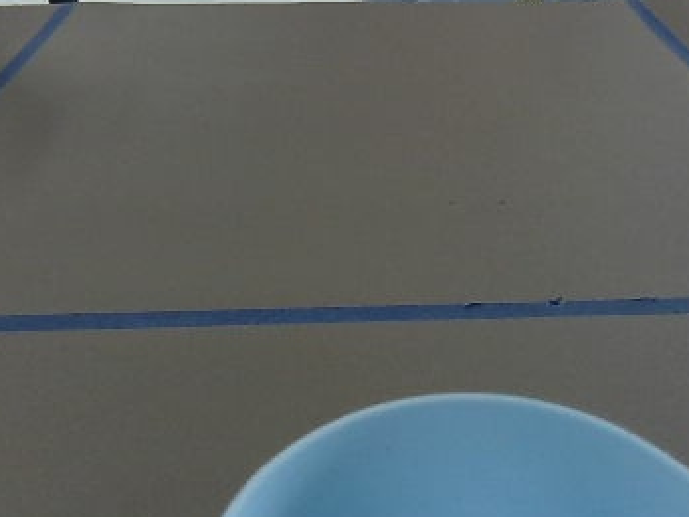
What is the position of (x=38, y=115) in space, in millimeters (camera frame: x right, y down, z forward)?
(-156, -73, 487)

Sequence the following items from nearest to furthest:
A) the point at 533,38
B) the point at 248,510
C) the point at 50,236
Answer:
the point at 248,510 < the point at 50,236 < the point at 533,38

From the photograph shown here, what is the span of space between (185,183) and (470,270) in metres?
0.14

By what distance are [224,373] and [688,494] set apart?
187mm

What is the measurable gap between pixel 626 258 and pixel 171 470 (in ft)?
0.63

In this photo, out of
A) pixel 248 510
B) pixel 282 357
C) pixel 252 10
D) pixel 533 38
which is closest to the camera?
pixel 248 510

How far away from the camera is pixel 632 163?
0.42 metres

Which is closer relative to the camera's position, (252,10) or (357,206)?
(357,206)

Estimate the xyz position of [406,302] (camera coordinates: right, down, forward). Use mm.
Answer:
(22, 16, 329)

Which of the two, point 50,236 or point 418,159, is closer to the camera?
point 50,236

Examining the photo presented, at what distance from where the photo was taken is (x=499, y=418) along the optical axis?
14.8 cm

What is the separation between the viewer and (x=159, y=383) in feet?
0.96

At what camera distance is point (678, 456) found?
256mm

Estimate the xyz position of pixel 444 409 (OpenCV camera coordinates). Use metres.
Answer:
(0.016, 0.024, 0.148)

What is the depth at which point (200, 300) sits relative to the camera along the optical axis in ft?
1.09

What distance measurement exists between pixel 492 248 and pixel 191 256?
117 millimetres

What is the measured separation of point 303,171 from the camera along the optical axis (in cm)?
42.5

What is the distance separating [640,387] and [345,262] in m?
0.12

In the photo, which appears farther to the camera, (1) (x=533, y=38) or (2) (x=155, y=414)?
(1) (x=533, y=38)

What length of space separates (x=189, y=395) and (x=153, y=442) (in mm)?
23

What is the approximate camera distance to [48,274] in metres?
0.35

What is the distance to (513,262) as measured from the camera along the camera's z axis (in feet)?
1.15

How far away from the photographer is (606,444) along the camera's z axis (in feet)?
0.46
